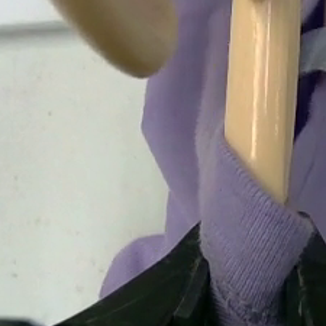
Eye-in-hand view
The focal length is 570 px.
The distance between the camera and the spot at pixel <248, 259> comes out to 9.7 cm.
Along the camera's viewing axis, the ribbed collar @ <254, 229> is 9.7 cm out.
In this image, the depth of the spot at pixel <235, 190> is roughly 9.9 cm.
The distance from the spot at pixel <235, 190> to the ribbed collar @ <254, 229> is 0.8 cm.
